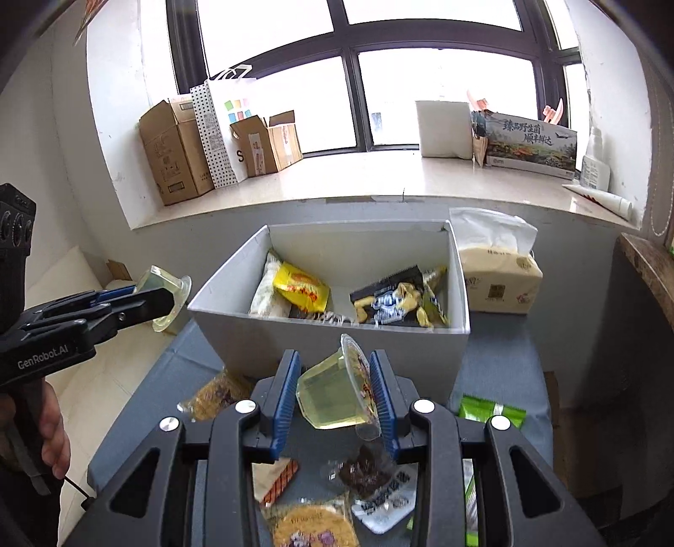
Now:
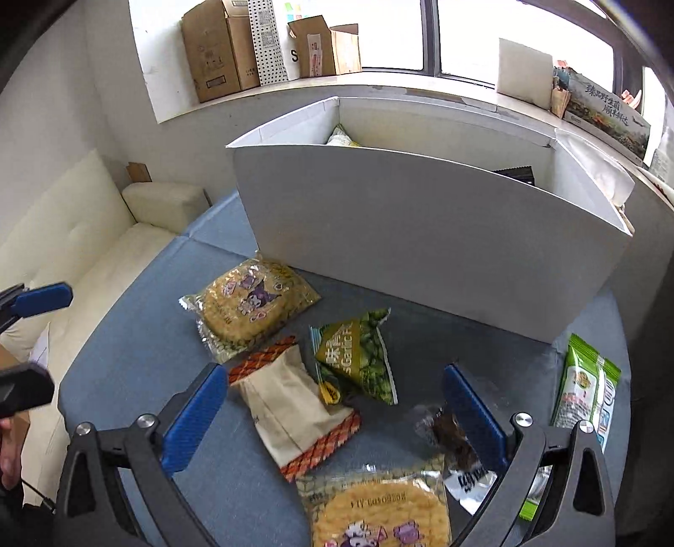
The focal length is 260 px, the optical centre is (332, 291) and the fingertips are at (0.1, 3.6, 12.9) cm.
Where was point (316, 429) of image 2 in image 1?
[272, 474]
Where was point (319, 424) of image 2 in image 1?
[272, 474]
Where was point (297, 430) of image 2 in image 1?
[263, 478]
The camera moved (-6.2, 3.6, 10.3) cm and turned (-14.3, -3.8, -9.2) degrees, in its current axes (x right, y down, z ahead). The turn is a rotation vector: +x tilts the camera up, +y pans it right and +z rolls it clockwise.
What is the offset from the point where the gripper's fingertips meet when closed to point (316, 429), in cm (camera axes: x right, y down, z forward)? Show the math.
Same point in image 1: (272, 474)
Lens distortion: too large to triangulate
Depth ≈ 13.5 cm
Right of the camera ≈ -0.9 cm
Down from the camera ≈ 8.0 cm
Offset = (right, down, depth) - fingertips = (-0.9, 8.0, 13.5) - (0.1, 3.6, 12.9) = (-1.0, 4.4, 0.6) cm
Between the fingers? no
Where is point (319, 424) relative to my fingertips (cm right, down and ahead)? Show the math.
Same point in image 1: (272, 474)
Lens distortion: too large to triangulate
Depth ≈ 13.7 cm
Right of the camera ≈ -0.7 cm
Down from the camera ≈ 7.8 cm
Offset = (right, down, depth) - fingertips = (-0.7, 7.8, 13.7) - (0.1, 3.6, 12.9) = (-0.8, 4.2, 0.8) cm
Between the fingers? no
